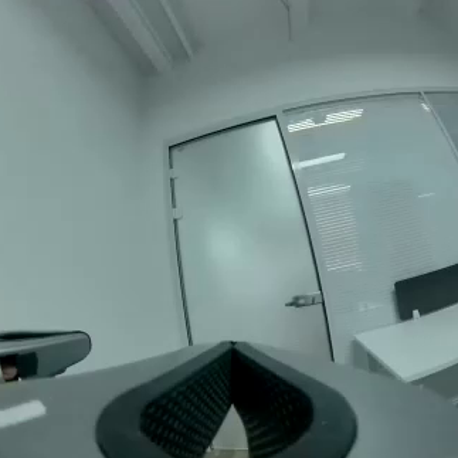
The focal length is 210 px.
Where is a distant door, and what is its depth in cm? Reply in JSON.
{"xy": [238, 237], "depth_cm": 133.2}
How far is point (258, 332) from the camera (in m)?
1.196
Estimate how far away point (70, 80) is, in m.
0.976
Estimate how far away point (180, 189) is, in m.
1.501
